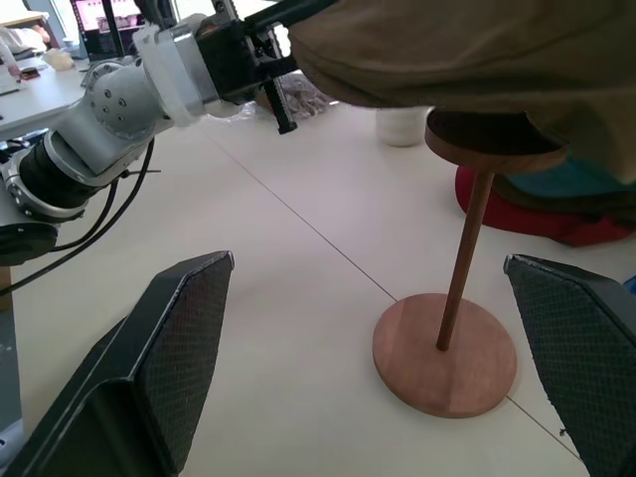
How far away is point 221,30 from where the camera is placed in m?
0.25

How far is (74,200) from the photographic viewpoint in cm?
32.4

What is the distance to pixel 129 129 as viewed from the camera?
0.942 feet

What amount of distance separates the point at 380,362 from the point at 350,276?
5.04 inches

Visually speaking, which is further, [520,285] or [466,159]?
[466,159]

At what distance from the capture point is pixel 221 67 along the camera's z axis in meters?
0.26

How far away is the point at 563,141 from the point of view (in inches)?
8.34

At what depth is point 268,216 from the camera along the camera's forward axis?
0.60m

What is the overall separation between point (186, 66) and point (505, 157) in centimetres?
20.5

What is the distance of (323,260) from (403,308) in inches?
5.03

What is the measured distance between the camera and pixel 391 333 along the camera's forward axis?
1.371 ft

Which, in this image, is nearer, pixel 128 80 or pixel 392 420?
pixel 128 80

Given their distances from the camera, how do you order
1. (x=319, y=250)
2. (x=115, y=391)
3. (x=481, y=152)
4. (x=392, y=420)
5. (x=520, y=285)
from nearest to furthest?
(x=115, y=391)
(x=520, y=285)
(x=481, y=152)
(x=392, y=420)
(x=319, y=250)

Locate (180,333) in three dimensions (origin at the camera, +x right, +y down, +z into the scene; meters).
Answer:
(-0.024, 0.017, 0.070)

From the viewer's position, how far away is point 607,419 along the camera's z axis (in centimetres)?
6.6

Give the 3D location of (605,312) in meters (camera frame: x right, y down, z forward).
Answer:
(0.051, 0.013, 0.068)

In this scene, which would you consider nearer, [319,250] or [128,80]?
[128,80]

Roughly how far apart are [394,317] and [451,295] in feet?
0.29

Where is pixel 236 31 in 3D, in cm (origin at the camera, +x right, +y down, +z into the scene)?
(-5.0, -13.1, 24.6)

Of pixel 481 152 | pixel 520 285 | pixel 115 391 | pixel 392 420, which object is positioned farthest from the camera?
pixel 392 420

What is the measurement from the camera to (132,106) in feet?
0.90

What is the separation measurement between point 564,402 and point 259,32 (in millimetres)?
248

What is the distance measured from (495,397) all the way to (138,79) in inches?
15.52
